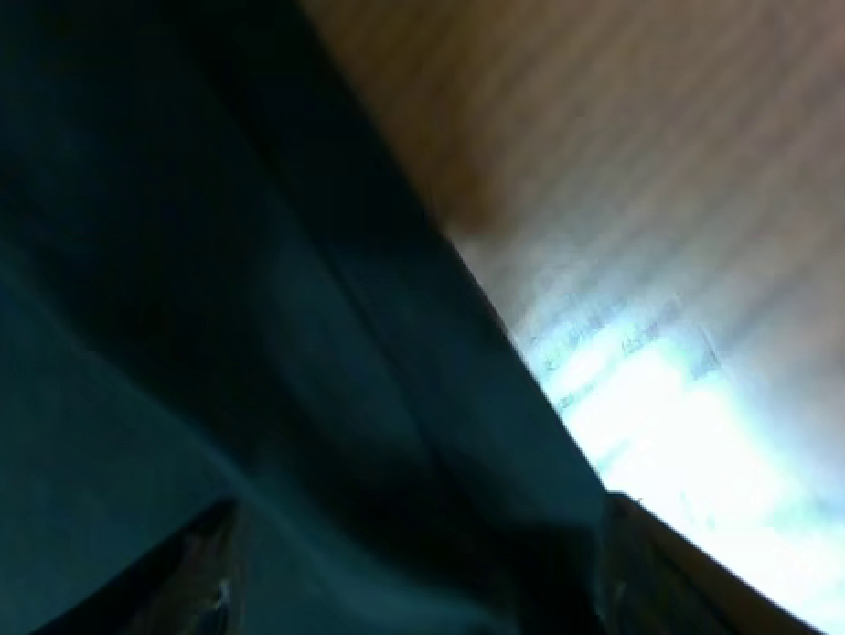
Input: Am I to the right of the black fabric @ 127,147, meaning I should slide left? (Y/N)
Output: Y
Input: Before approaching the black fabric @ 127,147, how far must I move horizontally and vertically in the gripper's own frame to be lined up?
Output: left: 5.3 cm; up: 5.6 cm
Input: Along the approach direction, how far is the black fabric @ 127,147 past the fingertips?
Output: 3.9 cm
